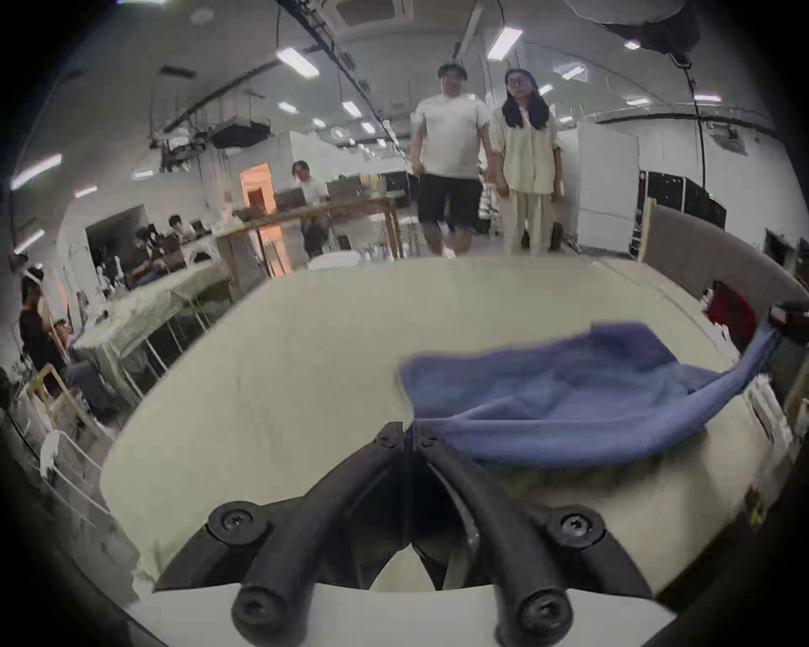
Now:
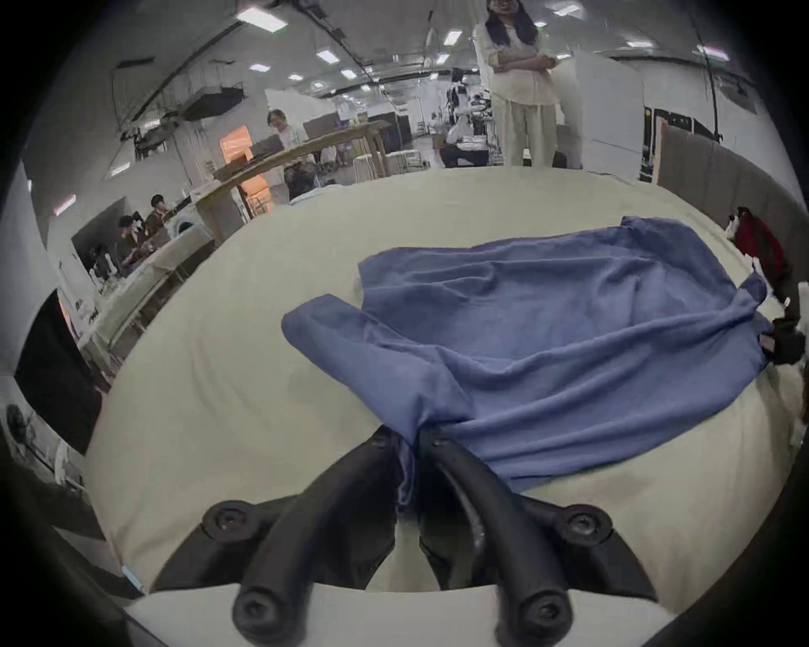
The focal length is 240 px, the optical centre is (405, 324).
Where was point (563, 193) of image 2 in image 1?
[551, 290]
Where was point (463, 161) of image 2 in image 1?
[467, 227]
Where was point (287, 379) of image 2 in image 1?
[351, 442]
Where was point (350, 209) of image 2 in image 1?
[376, 294]
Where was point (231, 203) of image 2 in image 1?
[247, 240]
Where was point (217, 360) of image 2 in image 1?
[281, 419]
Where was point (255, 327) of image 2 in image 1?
[313, 398]
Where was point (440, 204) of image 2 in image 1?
[451, 301]
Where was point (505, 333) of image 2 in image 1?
[492, 422]
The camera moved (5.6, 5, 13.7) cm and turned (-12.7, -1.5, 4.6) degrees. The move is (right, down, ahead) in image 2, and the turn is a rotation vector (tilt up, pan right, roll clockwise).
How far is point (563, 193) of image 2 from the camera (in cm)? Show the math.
Same point in image 1: (551, 290)
Lens distortion: too large to triangulate
Estimated depth ≈ 46.5 cm
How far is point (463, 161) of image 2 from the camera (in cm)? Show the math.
Same point in image 1: (467, 227)
Lens distortion: too large to triangulate
Estimated depth ≈ 281.8 cm
